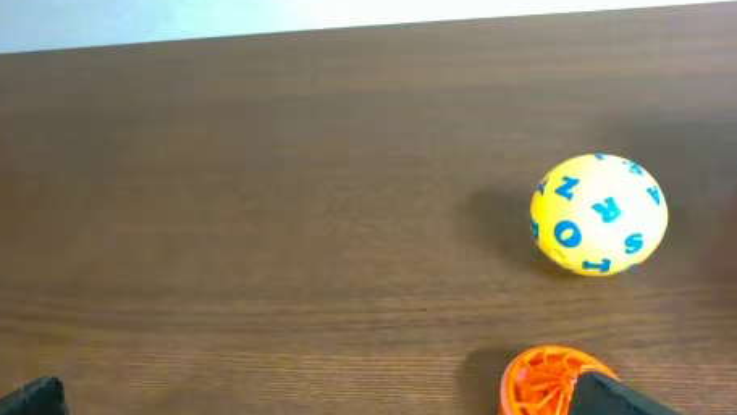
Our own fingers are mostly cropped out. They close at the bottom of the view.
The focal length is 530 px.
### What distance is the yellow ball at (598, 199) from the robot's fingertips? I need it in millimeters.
213 millimeters.

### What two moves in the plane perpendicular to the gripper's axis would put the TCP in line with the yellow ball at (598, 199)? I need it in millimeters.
134 millimeters right; 32 millimeters down.

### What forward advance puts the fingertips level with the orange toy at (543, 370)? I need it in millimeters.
105 millimeters.

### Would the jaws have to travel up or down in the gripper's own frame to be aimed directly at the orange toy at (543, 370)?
Down.

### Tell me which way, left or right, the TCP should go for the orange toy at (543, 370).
Right.

